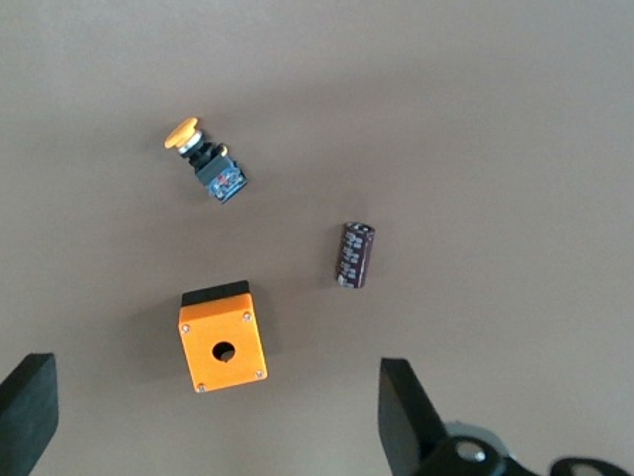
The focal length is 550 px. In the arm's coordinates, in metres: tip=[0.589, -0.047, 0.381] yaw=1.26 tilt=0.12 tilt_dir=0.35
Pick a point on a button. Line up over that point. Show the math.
Button: pixel (208, 158)
Where the gripper would land: (215, 154)
Error right in the image ≈ -0.006 m
Error up in the image ≈ -0.003 m
Image right, in the arm's axes = (cos(yaw), sin(yaw)) = (cos(1.26), sin(1.26)) = (0.306, 0.952)
Image up, in the arm's axes = (-sin(yaw), cos(yaw)) = (-0.952, 0.306)
Move = error right · image right + error up · image up = -0.006 · (0.306, 0.952) + (-0.003) · (-0.952, 0.306) = (0.001, -0.007) m
New position = tip + move = (0.589, -0.047) + (0.001, -0.007) = (0.590, -0.054) m
Length of the move = √(0.001² + (-0.007)²) = 0.007 m
Lined up already (within 0.02 m)? 0.007 < 0.02, so yes
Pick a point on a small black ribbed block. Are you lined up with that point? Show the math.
Small black ribbed block: pixel (356, 255)
Where the gripper would land: (215, 154)
Error right in the image ≈ 0.138 m
Error up in the image ≈ -0.106 m
Image right, in the arm's axes = (cos(yaw), sin(yaw)) = (cos(1.26), sin(1.26)) = (0.306, 0.952)
Image up, in the arm's axes = (-sin(yaw), cos(yaw)) = (-0.952, 0.306)
Move = error right · image right + error up · image up = 0.138 · (0.306, 0.952) + (-0.106) · (-0.952, 0.306) = (0.143, 0.099) m
New position = tip + move = (0.589, -0.047) + (0.143, 0.099) = (0.732, 0.052) m
Length of the move = √(0.143² + 0.099²) = 0.174 m
Lined up (within 0.02 m)? 0.174 ≥ 0.02, so no
